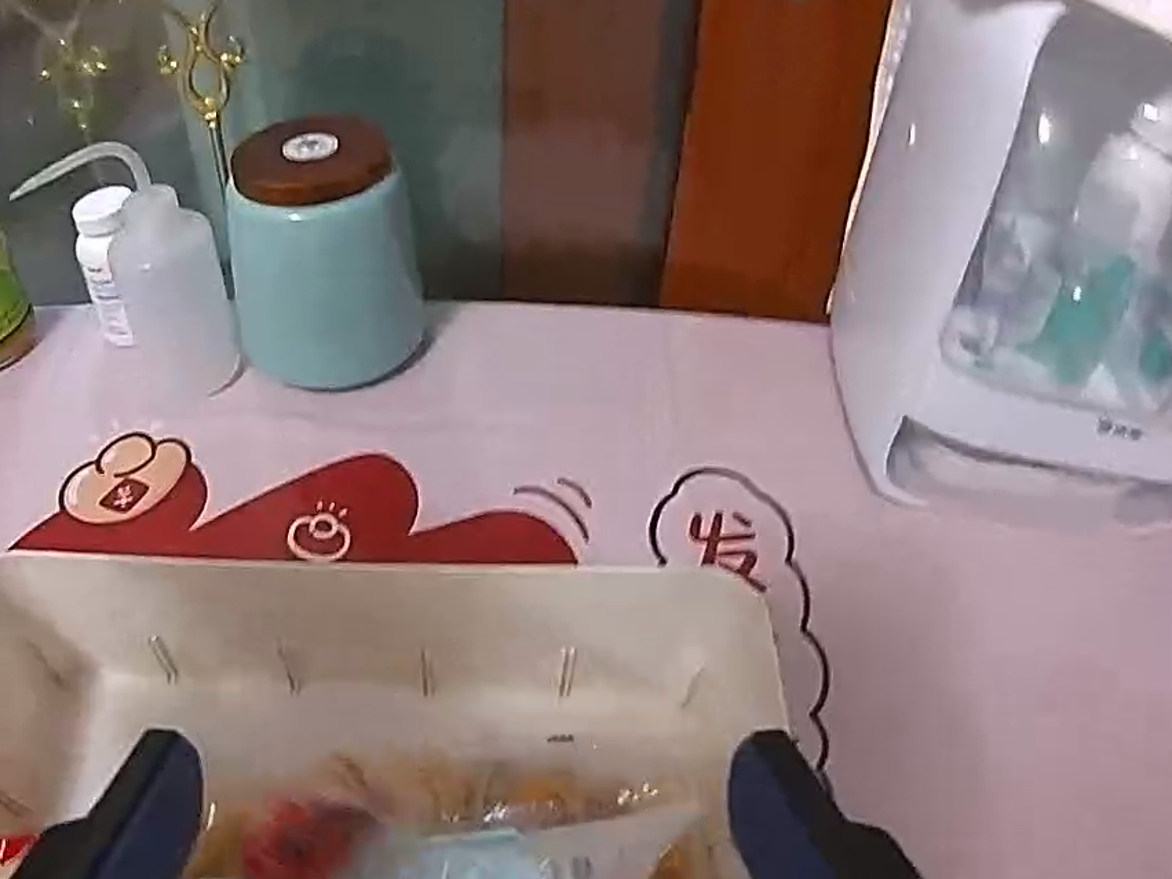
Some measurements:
(1) If a depth map placed the red round snack at the distance where the teal canister really is, would the mapped distance for the red round snack be too low or too high?
Solution: too high
(2) If the true camera distance of the teal canister were mistakenly recorded as the distance of the red round snack, would the recorded value for the red round snack be too high or too low?
Solution: too high
(3) From which side should air be blown at the red round snack to move it away from the photo's middle, right or left?
Solution: right
(4) If this photo were flipped left to right, which half would the red round snack appear in, right or left?
Solution: right
